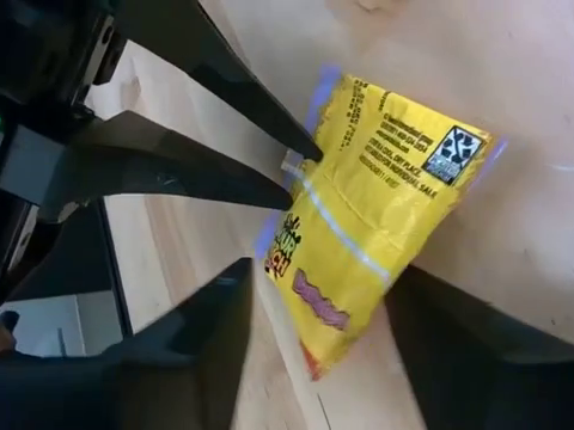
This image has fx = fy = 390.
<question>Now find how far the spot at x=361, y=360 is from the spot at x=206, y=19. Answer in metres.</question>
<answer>0.110 m</answer>
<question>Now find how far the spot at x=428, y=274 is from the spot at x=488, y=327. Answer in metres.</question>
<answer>0.026 m</answer>
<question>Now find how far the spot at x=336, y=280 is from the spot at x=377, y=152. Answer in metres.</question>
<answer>0.037 m</answer>
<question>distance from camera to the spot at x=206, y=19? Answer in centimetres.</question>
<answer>10.8 cm</answer>
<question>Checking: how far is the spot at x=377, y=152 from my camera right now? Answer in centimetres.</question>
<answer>10.6 cm</answer>
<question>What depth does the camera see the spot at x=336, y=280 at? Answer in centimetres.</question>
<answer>11.0 cm</answer>
